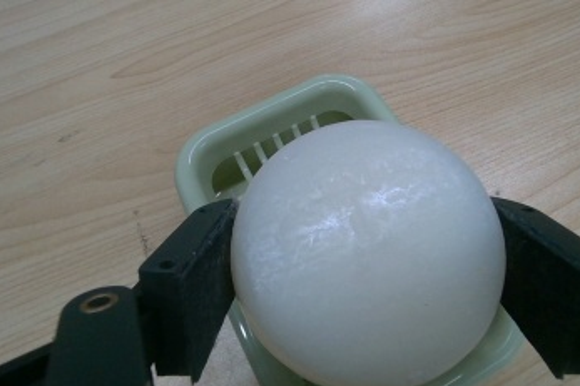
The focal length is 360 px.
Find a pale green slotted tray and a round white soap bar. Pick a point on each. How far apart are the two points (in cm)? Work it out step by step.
Pale green slotted tray: pixel (224, 154), depth ≈ 14.5 cm
Round white soap bar: pixel (366, 246), depth ≈ 7.1 cm
Difference across the image ≈ 5.5 cm
Depth difference = 14.5 - 7.1 = 7.4 cm
Distance = sqrt(difference across the image^2 + depth difference^2) = sqrt(5.5^2 + 7.4^2) = 9.2 cm
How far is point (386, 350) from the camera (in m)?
0.070
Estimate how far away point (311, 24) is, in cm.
20.1
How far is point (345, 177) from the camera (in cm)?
7.7
